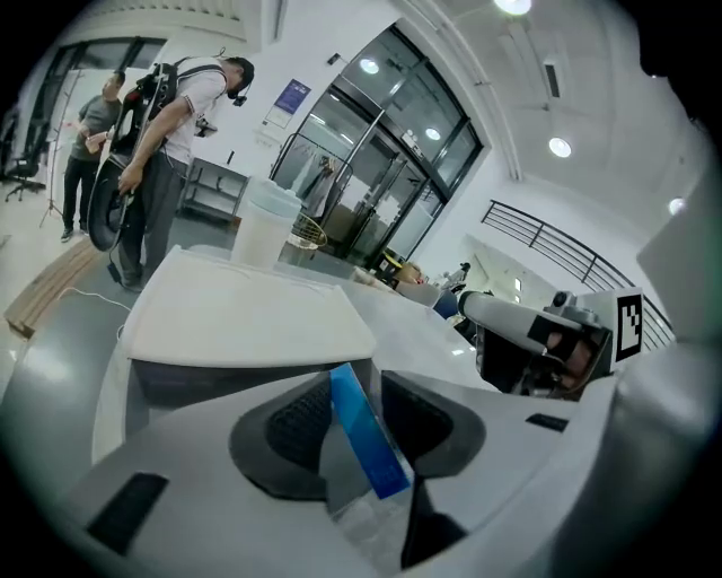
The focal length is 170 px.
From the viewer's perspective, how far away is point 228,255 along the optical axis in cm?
31.4

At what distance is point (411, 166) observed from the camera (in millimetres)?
2782

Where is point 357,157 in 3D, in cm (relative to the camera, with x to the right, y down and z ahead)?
(1.0, -214.3, 237.2)

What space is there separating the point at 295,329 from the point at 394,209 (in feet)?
11.72

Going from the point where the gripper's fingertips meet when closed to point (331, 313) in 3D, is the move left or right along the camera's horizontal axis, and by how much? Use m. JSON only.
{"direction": "left", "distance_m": 0.043}

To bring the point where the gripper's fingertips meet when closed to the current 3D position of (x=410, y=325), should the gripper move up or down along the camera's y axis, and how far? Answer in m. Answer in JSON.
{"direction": "down", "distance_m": 0.069}

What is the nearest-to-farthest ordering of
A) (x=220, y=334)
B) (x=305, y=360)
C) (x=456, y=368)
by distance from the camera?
(x=220, y=334) → (x=305, y=360) → (x=456, y=368)

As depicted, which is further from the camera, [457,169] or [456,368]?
[457,169]

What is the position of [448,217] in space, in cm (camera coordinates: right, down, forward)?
(211.3, -164.9, 347.2)

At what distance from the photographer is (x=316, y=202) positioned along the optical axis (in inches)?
83.83

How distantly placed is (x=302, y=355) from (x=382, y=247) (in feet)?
12.07

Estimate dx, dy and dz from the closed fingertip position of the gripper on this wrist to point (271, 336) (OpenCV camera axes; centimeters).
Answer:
(-8.8, -0.8, 3.7)

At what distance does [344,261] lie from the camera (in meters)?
3.45

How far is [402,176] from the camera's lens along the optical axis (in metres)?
2.86

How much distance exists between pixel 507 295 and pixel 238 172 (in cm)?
870.3

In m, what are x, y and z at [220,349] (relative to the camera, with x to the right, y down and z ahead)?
(-0.105, 0.047, 0.107)

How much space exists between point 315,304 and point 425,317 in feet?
2.06

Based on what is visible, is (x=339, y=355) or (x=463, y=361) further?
(x=463, y=361)

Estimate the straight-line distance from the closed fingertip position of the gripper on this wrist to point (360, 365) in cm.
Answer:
11.0

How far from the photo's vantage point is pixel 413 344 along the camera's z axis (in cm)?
44.4

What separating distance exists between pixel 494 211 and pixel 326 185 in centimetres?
450.8

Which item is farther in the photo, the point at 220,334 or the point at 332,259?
the point at 332,259

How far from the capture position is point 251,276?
197mm

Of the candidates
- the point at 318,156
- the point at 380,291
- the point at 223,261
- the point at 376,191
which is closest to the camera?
the point at 223,261

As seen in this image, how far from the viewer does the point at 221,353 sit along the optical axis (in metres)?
0.10

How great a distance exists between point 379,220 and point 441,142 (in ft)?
7.38

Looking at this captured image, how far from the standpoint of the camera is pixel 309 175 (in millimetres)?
2181
